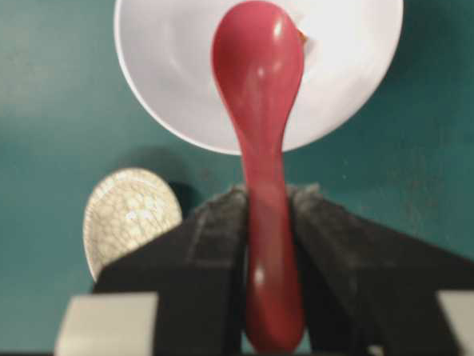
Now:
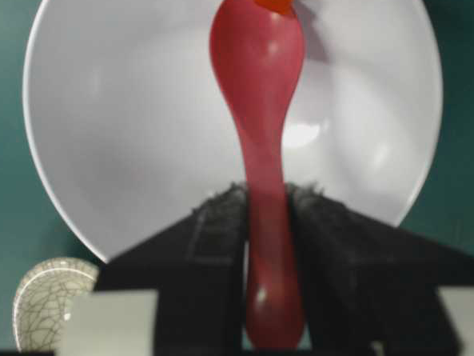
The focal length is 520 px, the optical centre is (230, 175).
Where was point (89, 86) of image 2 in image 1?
[156, 24]
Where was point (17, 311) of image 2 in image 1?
[89, 219]
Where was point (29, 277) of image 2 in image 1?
[100, 187]
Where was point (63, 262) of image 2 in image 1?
[132, 173]
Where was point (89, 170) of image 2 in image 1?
[156, 79]
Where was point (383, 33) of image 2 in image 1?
out of view
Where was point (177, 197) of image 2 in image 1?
[219, 111]
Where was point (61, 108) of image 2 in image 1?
[138, 31]
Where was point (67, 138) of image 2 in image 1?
[141, 53]
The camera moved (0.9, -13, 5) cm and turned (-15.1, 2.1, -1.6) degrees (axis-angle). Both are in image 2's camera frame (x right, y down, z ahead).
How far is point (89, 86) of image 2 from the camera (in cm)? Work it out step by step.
Same point in image 1: (156, 24)
Lens distortion: small
Corrected for the turn = (156, 24) rotated by (15.1, -2.1, 1.6) degrees = (133, -145)
Shift in y = -145 - 86 = -231 px
Pixels from centre = -145 - 175 = -320 px
Depth = (focal length × move down - pixels from centre × move ahead) / shift = (520 × (-13) - (-320) × 5) / (-231) = (-6760 - (-1600)) / (-231) = -5160 / (-231) = 22.3 cm
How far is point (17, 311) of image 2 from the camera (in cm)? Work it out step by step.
Same point in image 1: (89, 219)
Lens distortion: small
Corrected for the turn = (89, 219) rotated by (15.1, -2.1, 1.6) degrees = (67, 76)
Shift in y = 76 - 311 = -235 px
Pixels from centre = 76 - 175 = -99 px
Depth = (focal length × move down - pixels from centre × move ahead) / shift = (520 × (-13) - (-99) × 5) / (-235) = (-6760 - (-495)) / (-235) = -6265 / (-235) = 26.7 cm
